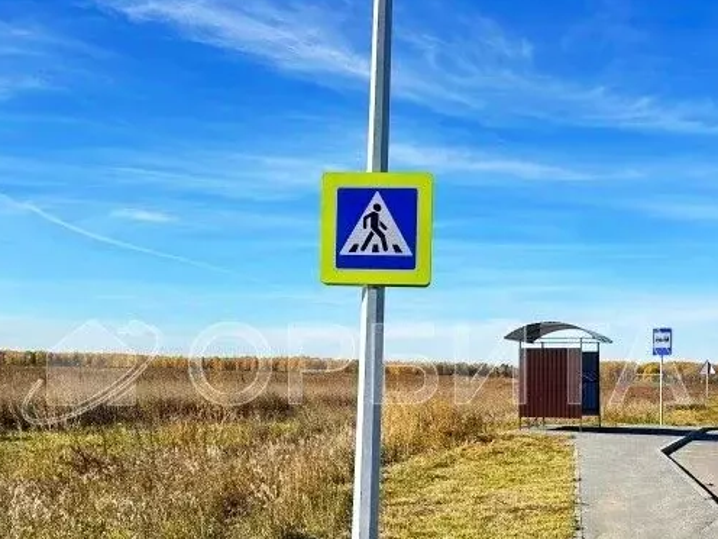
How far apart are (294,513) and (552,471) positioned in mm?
6055

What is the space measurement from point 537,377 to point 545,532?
16.3m

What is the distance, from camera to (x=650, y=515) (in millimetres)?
10209

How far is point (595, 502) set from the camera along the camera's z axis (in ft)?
36.3

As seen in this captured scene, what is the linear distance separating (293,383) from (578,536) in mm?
23015

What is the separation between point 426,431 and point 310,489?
924cm

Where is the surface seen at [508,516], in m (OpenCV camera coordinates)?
(1.58, 2.61, 9.95)

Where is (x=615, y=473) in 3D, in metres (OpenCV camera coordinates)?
(3.79, 3.02, 14.00)

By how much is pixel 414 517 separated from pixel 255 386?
68.8 feet

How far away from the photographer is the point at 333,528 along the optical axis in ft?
30.0

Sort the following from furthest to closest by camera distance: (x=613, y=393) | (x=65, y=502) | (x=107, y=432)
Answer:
(x=613, y=393), (x=107, y=432), (x=65, y=502)

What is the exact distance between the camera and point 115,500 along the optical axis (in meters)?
9.52

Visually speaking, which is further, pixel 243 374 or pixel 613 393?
pixel 613 393

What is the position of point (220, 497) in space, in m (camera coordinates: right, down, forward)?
(-1.46, 2.42, 9.98)

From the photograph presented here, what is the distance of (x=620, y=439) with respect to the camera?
20.4m

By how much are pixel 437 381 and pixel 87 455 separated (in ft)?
68.2

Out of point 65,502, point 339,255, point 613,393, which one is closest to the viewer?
point 339,255

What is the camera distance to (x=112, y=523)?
8616mm

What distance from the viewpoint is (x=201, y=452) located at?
1289 cm

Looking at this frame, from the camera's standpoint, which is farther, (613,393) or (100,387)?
(613,393)

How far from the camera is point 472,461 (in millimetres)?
15957

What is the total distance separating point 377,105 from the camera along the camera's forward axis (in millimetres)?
7935

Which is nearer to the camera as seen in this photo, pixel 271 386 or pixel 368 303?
pixel 368 303
